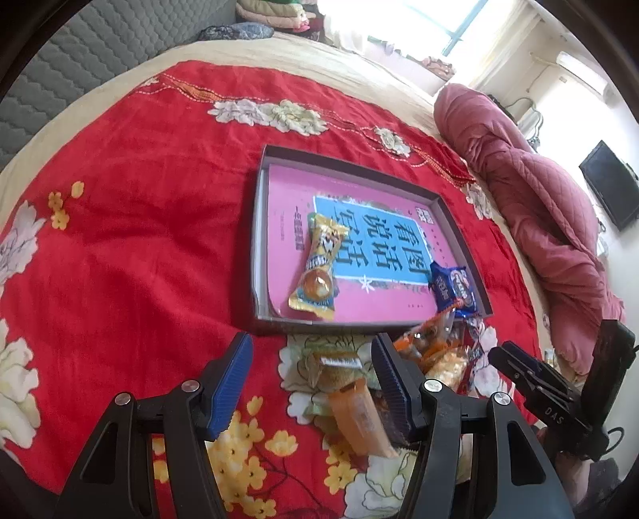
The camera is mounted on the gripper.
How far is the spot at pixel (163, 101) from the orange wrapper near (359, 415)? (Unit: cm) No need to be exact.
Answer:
around 51 cm
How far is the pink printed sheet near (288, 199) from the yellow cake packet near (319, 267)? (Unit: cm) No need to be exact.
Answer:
around 11 cm
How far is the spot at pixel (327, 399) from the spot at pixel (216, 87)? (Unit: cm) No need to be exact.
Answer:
around 54 cm
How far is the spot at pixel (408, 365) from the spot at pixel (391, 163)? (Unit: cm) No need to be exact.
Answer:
around 41 cm
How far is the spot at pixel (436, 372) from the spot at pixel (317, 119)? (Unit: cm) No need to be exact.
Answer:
around 44 cm
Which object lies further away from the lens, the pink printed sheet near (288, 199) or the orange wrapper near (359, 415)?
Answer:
the pink printed sheet
